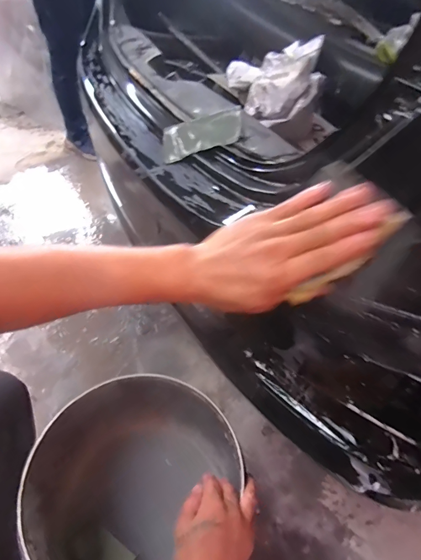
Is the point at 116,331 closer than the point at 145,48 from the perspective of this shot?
No

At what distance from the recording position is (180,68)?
3.058ft

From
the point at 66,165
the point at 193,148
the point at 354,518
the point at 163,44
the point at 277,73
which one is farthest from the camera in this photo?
the point at 66,165

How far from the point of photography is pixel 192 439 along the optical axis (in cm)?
71.1

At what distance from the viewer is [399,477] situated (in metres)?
0.44

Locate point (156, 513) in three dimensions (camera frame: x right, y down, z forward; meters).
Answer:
(-0.095, 0.406, 0.626)

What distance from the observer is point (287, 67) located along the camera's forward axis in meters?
0.54

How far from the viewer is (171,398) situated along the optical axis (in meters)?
0.75

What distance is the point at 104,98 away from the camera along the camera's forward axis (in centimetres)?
69.5

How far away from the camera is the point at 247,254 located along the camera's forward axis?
0.32 metres

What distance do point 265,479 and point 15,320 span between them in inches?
29.29

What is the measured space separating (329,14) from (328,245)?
756 millimetres

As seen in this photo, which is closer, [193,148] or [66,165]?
[193,148]

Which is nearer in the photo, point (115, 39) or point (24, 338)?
point (115, 39)

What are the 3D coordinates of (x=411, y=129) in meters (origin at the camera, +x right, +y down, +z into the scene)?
(0.151, -0.114, 0.268)

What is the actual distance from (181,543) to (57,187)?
5.074 ft

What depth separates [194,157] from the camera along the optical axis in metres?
0.49

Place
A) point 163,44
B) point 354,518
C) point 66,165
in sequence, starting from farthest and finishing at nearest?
1. point 66,165
2. point 163,44
3. point 354,518

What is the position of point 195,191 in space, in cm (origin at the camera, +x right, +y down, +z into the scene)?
(-1.9, -11.4, 45.6)

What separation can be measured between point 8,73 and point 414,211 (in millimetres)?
2704

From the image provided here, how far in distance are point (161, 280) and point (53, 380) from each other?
794mm

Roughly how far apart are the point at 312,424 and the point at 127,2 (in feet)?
3.62

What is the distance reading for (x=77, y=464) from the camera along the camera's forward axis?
62.6 cm
